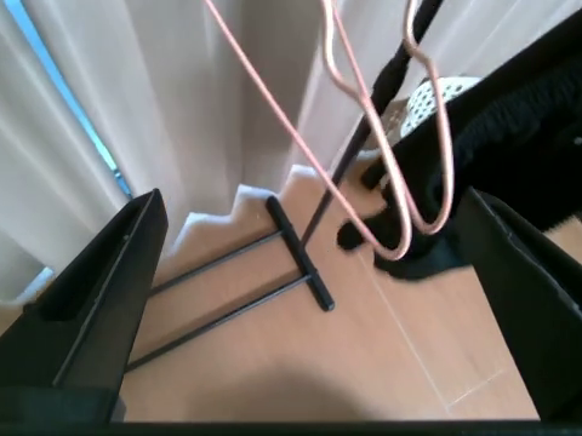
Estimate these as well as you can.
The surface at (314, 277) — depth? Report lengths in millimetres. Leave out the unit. 1195
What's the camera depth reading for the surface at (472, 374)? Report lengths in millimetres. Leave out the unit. 1158
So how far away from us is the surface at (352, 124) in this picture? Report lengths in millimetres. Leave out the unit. 1079
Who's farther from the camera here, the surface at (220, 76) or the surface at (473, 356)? surface at (473, 356)
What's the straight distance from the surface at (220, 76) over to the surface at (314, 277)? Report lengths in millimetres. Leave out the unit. 704
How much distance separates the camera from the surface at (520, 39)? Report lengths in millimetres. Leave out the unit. 1134
